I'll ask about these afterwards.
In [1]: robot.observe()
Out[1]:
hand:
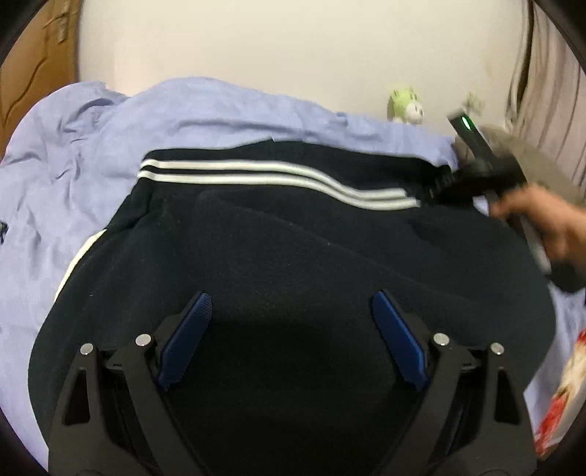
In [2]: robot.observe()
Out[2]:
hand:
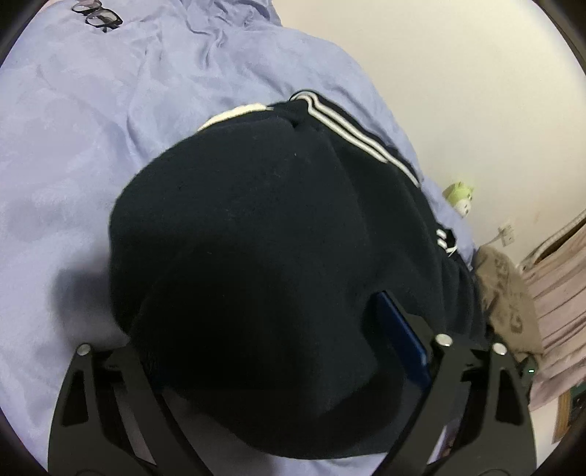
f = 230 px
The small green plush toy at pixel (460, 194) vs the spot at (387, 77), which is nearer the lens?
The spot at (387, 77).
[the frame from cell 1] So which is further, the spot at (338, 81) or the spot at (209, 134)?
The spot at (338, 81).
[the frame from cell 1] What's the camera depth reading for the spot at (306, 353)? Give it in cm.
9.7 centimetres.
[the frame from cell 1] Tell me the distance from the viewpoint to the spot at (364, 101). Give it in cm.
71.1 centimetres.
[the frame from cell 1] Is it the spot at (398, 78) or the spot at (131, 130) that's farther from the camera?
The spot at (398, 78).
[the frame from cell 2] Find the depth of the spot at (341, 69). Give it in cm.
32.4 centimetres.
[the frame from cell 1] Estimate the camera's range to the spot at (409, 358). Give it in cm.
6.8 centimetres.
